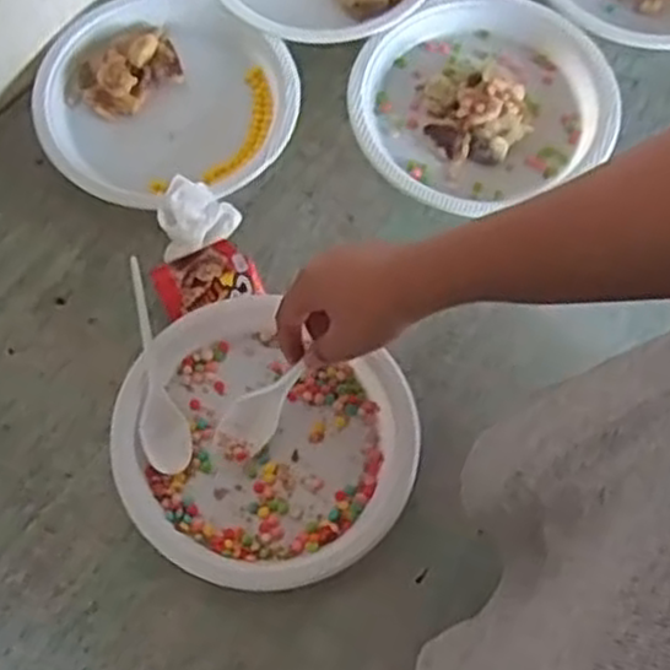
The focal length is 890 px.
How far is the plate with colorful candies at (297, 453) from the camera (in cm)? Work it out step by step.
Edge pixels: (108, 443), (422, 443)
Actual span ≈ 21.7 cm
Apparent span = 422 - 108 = 314 px
Distance from the camera = focal length × actual span / apparent span = 890 × 21.7 / 314 = 61.5 cm
